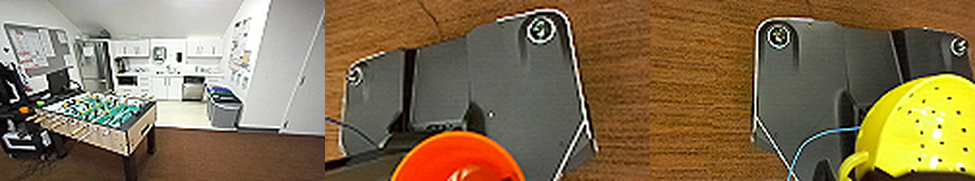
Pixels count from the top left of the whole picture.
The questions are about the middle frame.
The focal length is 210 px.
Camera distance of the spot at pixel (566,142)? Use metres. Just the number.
0.383
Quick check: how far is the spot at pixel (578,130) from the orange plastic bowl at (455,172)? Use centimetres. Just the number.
28.1
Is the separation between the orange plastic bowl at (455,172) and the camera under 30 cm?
yep
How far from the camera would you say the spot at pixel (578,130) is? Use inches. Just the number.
15.0
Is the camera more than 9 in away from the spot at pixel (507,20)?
yep
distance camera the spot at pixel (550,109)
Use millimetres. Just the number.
409
